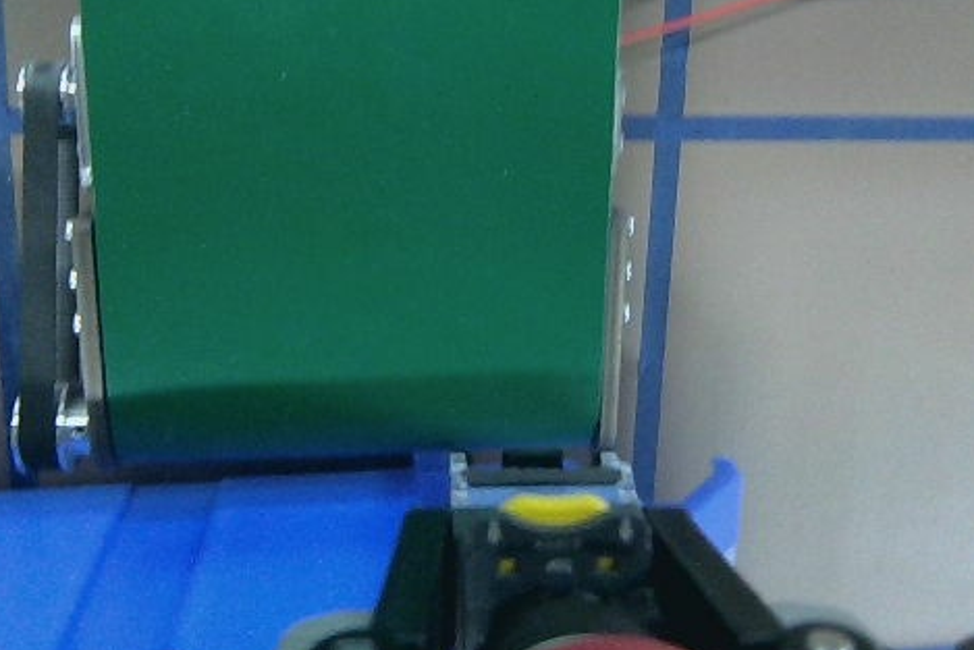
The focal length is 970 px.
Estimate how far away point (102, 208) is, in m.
0.264
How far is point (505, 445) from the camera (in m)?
0.291
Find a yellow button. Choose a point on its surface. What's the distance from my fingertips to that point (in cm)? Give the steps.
Where the fingertips would meet: pixel (546, 561), depth: about 16.0 cm
Yellow button: pixel (534, 509), depth: about 14.2 cm
Ahead = object depth - fingertip depth = 14.2 - 16.0 = -1.8 cm
Right of the fingertips: about -0.3 cm
Down from the fingertips: about -1.4 cm
Straight-line distance = sqrt(ahead^2 + right^2 + down^2) = sqrt((-1.8)^2 + (-0.3)^2 + (-1.4)^2) = 2.3 cm
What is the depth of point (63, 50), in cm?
33.0
